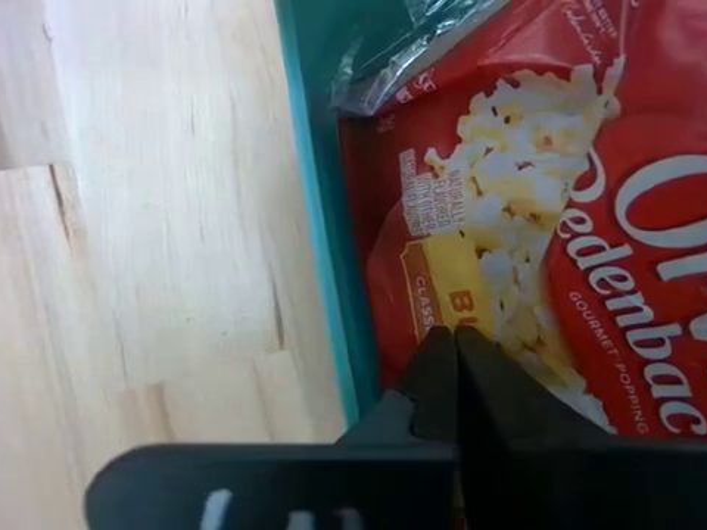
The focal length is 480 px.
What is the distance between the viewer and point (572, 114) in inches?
3.23

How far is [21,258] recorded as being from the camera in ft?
0.401

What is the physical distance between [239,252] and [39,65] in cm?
6.9

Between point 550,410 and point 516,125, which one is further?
point 516,125

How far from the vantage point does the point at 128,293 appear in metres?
0.126

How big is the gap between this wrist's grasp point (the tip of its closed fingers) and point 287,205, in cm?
6.2

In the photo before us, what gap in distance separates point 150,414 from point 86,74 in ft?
0.297

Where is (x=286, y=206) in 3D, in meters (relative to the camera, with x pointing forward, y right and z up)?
(0.139, -0.019, 0.016)

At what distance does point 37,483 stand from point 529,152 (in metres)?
0.129

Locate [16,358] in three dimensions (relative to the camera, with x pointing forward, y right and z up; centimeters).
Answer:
(11.8, -7.7, -2.2)

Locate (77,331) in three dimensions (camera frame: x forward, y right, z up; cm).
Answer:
(12.2, -6.6, -1.6)

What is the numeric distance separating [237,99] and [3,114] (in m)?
0.056

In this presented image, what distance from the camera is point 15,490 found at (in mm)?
113

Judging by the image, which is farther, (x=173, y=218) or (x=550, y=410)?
(x=173, y=218)

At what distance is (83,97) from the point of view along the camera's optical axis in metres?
0.132

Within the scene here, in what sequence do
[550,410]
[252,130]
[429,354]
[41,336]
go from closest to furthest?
[550,410], [429,354], [41,336], [252,130]

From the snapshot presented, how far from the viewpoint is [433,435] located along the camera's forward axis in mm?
61

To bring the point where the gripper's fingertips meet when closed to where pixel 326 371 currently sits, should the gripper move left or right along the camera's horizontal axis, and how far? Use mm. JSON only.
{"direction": "left", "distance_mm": 29}

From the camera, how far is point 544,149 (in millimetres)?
86

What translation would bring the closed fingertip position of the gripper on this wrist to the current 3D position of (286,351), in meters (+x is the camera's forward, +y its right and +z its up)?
(0.024, -0.039, -0.004)

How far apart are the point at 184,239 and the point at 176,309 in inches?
0.74

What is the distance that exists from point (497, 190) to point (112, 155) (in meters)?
0.100

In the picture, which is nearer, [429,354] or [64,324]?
[429,354]

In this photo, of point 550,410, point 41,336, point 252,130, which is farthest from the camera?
point 252,130

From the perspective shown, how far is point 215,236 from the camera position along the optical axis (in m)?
0.133

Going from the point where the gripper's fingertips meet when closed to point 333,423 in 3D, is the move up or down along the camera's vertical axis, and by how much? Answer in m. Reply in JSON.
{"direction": "down", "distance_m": 0.023}

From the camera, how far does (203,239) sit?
0.434 ft
